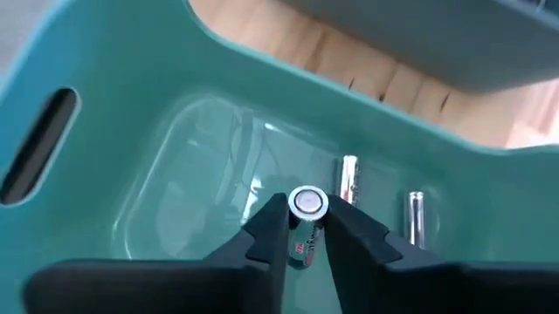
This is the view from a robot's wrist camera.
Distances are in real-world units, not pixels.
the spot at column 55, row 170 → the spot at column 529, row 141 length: 9.8 inches
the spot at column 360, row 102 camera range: 4.8 inches
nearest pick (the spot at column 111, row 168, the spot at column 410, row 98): the spot at column 111, row 168
